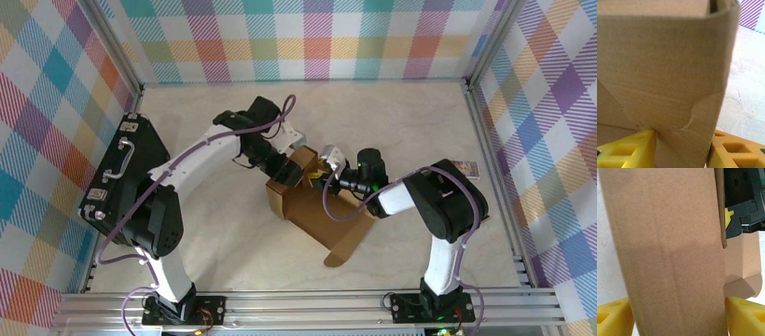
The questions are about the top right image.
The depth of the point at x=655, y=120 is 81 millimetres.
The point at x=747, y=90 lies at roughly 237 millimetres from the camera.
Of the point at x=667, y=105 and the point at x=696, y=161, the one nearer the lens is the point at x=667, y=105.
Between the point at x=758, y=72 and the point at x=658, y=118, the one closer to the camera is the point at x=658, y=118.
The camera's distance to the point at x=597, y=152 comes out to 61 millimetres.
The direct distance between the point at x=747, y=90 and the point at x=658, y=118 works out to 203 millimetres.
